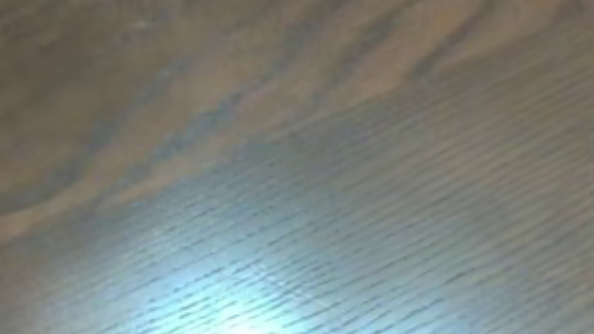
Depth to the spot at x=63, y=22, please. Use a full sentence.
In camera coordinates, the spot at x=63, y=22 has a depth of 26.1cm.
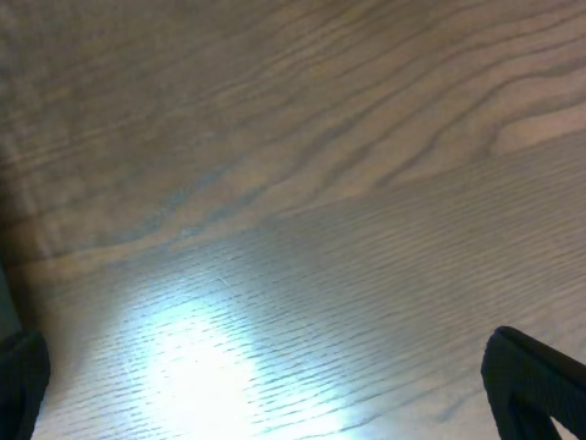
Depth to the spot at x=263, y=92, please. Use a full sentence.
In camera coordinates, the spot at x=263, y=92 has a depth of 24.9cm.
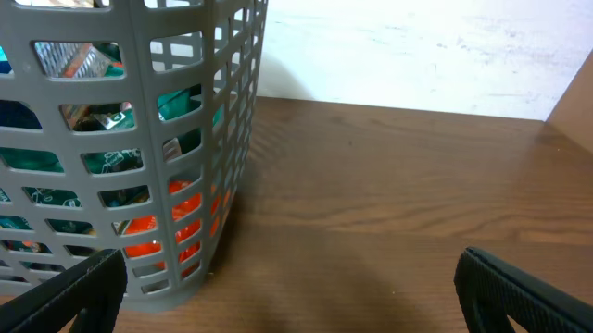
Depth to the spot at x=350, y=43, please. Use a full sentence.
In camera coordinates, the spot at x=350, y=43 has a depth of 55.6cm.
